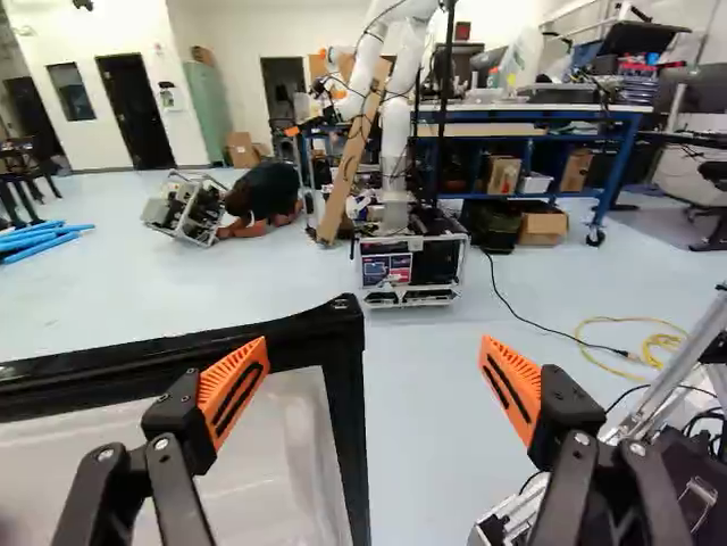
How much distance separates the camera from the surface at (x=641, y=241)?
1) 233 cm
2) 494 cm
1) 233 cm
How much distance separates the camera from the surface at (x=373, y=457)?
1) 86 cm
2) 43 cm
1) 86 cm
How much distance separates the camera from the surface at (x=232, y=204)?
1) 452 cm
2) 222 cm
2) 222 cm
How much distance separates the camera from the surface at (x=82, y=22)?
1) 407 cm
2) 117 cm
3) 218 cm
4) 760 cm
1) 407 cm
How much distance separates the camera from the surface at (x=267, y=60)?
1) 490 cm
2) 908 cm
1) 490 cm
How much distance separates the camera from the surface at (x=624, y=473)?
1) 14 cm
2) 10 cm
2) 10 cm
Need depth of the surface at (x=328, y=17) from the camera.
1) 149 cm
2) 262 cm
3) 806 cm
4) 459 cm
4) 459 cm
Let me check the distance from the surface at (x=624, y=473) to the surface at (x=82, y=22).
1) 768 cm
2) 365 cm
1) 768 cm
